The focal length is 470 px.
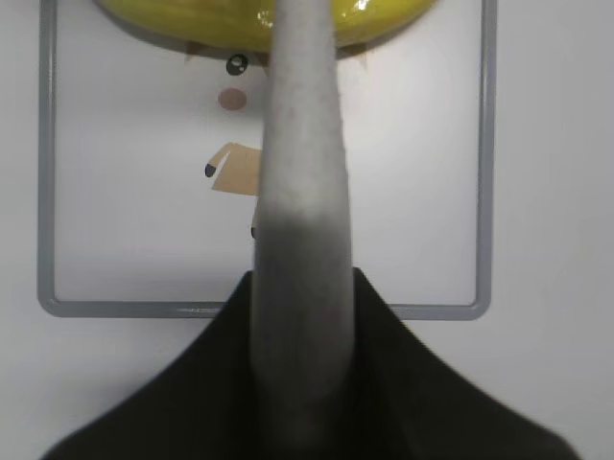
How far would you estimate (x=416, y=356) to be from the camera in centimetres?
7.9

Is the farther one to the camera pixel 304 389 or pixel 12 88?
pixel 12 88

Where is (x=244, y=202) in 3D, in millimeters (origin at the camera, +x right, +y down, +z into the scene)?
(-32, -5, 234)

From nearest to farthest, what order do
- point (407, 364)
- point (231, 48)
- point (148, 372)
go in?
point (407, 364) < point (231, 48) < point (148, 372)

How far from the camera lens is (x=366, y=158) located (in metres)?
0.235

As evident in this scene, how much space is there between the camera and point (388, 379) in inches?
2.82

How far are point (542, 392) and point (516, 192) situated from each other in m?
0.104

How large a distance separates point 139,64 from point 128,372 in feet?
0.507

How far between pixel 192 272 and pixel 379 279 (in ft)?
0.307

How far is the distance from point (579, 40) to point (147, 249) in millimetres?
243

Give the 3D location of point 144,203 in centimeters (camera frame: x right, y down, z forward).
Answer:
(-8.1, -0.4, 23.3)

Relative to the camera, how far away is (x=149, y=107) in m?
0.233

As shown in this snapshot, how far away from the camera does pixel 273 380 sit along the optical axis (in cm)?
8.4

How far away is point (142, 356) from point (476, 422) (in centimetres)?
21.4

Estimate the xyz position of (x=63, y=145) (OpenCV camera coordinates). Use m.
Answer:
(-0.120, -0.033, 0.233)

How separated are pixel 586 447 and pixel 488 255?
4.50 inches

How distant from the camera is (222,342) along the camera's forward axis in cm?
8.5

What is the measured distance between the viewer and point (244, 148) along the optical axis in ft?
0.767

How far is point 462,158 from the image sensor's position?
0.236m

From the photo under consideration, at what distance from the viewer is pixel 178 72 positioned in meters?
0.233

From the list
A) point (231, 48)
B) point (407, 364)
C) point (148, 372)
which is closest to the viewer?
point (407, 364)

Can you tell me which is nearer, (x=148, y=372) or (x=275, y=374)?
(x=275, y=374)

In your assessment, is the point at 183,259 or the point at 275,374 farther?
the point at 183,259
